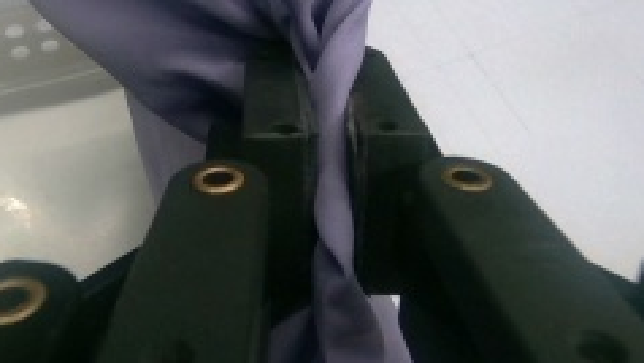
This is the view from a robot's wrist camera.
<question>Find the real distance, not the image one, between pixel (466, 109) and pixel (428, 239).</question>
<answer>About 0.317 m.</answer>
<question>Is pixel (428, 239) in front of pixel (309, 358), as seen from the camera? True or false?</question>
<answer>True.</answer>
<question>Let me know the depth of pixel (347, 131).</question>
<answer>About 0.096 m.</answer>
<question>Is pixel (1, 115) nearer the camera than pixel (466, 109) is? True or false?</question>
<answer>True.</answer>
